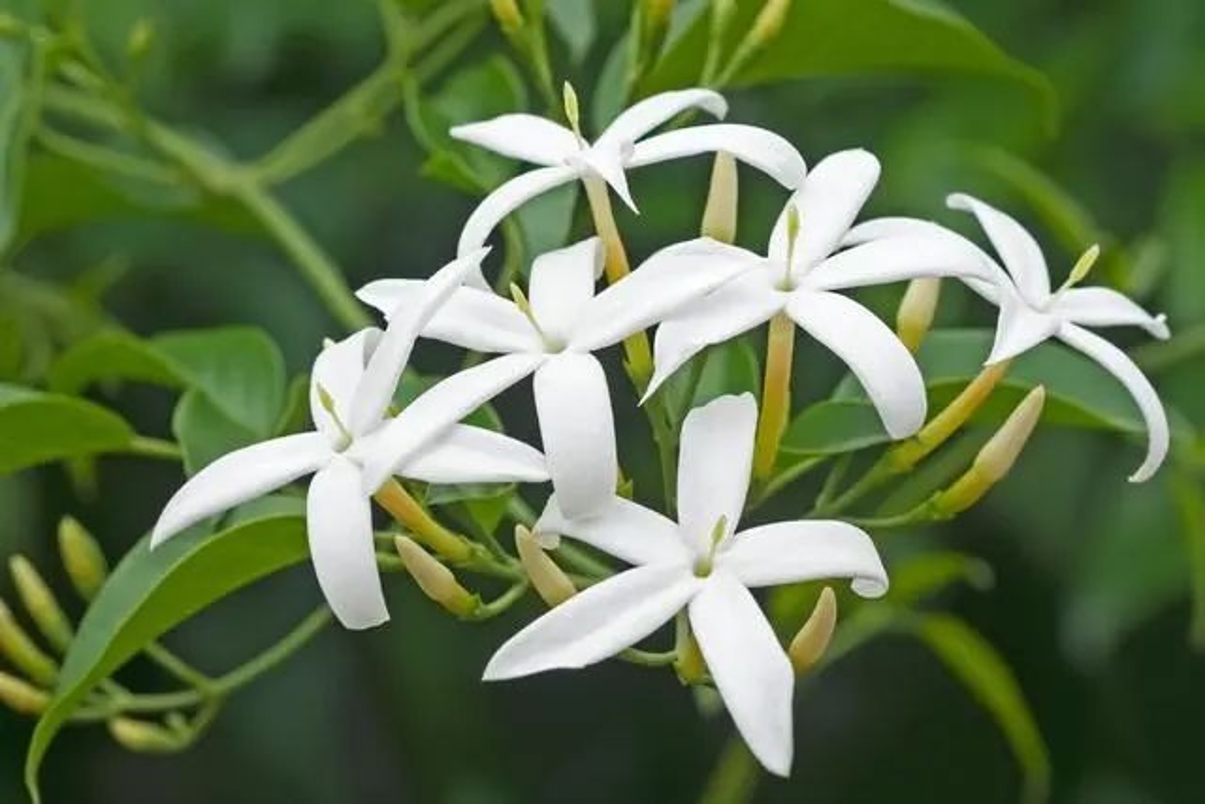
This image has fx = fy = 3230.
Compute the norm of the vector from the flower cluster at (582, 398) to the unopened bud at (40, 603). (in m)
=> Around 0.081 meters.
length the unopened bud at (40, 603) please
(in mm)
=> Around 11 millimeters long.
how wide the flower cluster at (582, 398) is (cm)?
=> My estimate is 8.3 centimeters.
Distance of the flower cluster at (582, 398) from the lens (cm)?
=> The flower cluster at (582, 398) sits about 26.8 centimeters away.
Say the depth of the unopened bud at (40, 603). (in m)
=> Around 0.323 meters.
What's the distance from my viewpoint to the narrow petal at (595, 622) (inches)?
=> It's 10.4 inches away.
